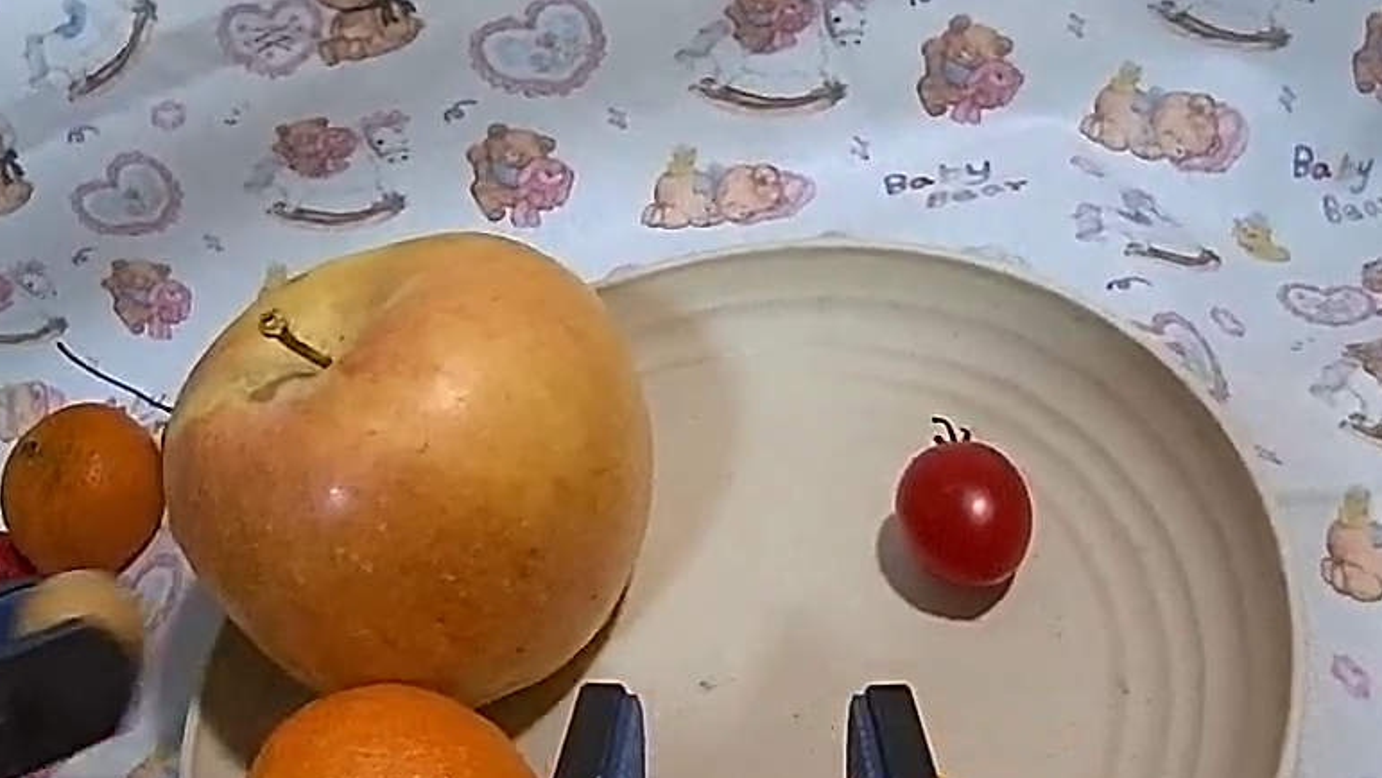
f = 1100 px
Which half of the frame is the better place to drop a tool that must not touch the red cherry tomato located at (965, 515), left or right? Return JSON. Answer: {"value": "left"}
If the robot shifts sideways to the camera's right, does it go away from or toward the red cherry tomato located at (965, 515)? Return JSON. Answer: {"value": "toward"}
